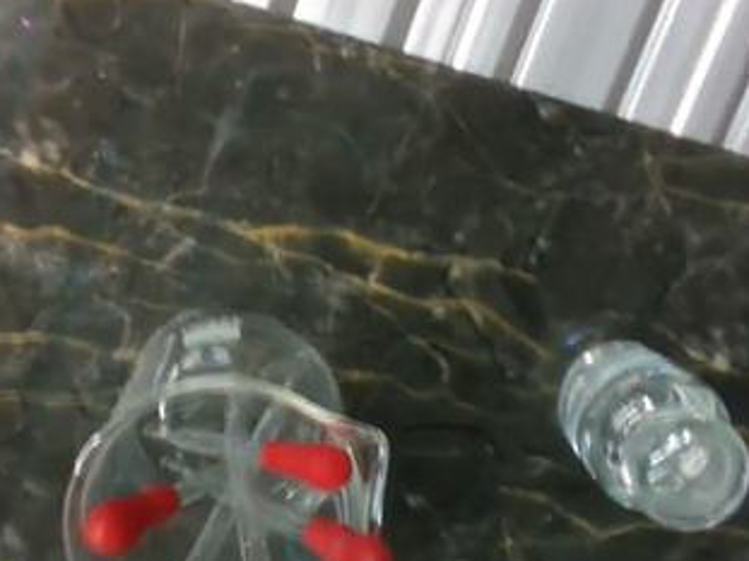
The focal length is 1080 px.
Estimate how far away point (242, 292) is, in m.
0.388
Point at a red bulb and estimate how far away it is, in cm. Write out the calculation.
Position in the image: (311, 461)
Opposite edges: (266, 468), (350, 468)
Span in the image = 350 − 266 = 84 px
Actual span ≈ 2.5 cm
Distance from the camera = focal length × actual span / span in the image = 1080 × 2.5 / 84 = 32.1 cm
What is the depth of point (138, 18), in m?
0.367
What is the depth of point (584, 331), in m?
0.394
